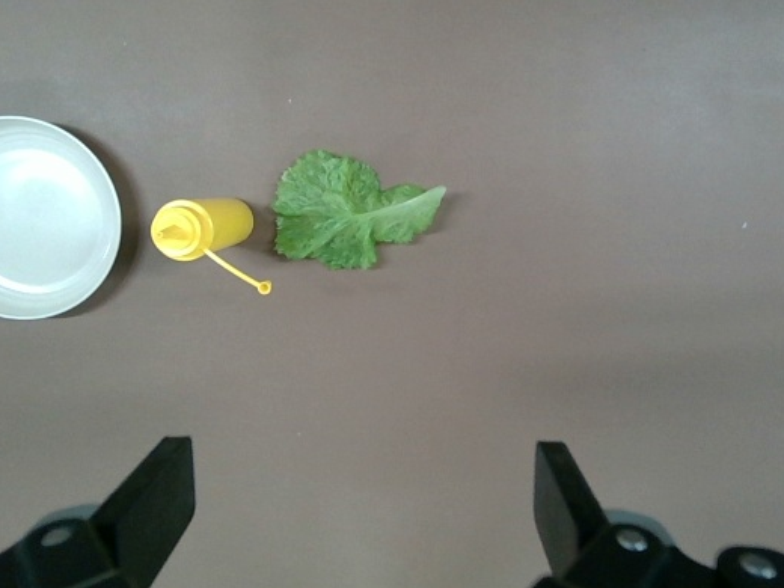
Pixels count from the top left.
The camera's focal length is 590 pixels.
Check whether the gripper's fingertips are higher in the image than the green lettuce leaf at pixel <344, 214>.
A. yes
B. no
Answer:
B
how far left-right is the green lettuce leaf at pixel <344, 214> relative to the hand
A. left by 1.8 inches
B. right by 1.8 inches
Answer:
A
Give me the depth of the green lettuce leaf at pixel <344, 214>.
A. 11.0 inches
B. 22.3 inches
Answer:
B
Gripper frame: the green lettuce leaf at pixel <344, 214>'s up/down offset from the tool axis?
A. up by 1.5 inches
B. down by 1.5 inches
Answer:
A
